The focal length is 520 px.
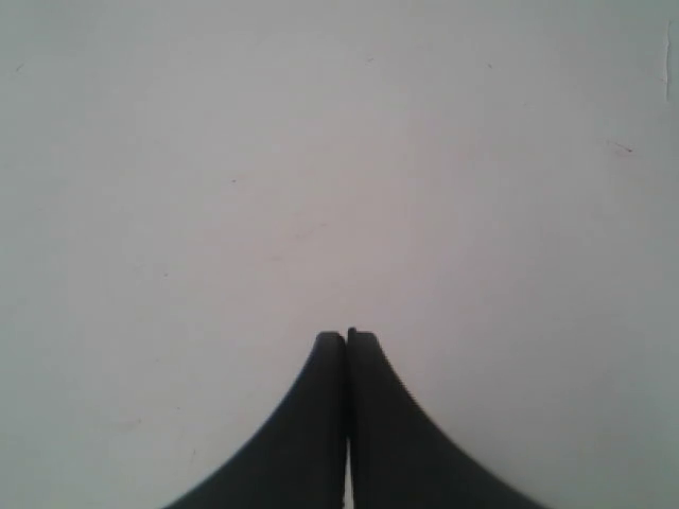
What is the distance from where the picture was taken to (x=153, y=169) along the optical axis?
357mm

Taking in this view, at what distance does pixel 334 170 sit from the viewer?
0.350 metres

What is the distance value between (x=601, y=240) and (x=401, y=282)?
4.68 inches

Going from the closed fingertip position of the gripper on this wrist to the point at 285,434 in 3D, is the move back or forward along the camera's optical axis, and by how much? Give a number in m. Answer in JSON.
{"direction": "back", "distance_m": 0.043}

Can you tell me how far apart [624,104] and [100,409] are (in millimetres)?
385

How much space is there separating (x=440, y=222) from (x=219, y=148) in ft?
0.538

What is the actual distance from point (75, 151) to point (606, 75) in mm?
392

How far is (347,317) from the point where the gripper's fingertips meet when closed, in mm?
155

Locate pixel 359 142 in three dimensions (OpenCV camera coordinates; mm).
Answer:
(15, -62, 366)

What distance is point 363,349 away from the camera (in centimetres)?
10.6

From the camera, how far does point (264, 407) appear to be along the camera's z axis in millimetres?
243

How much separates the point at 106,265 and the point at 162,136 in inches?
4.56

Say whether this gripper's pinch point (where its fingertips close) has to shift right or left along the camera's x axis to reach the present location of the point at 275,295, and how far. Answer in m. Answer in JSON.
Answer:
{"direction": "left", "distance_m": 0.036}

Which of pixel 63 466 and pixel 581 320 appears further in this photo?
pixel 581 320

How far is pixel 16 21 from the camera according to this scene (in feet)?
1.556

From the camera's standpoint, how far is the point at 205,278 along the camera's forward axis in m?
0.296

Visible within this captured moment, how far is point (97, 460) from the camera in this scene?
0.235m

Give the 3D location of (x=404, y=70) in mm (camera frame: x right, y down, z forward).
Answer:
(53, -127, 416)

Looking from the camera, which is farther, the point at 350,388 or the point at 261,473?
the point at 350,388

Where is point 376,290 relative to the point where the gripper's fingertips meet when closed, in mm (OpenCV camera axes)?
(19, 0, 165)

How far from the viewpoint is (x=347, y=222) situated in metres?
0.320

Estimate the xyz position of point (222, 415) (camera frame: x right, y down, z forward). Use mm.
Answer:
(-53, 85, 242)

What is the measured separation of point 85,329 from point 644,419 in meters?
0.273

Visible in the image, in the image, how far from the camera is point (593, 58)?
16.14 inches

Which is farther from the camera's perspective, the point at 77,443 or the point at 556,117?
the point at 556,117

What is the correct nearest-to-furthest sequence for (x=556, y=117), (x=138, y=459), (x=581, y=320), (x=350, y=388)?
(x=350, y=388) → (x=138, y=459) → (x=581, y=320) → (x=556, y=117)

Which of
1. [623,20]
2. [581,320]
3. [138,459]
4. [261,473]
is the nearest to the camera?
[261,473]
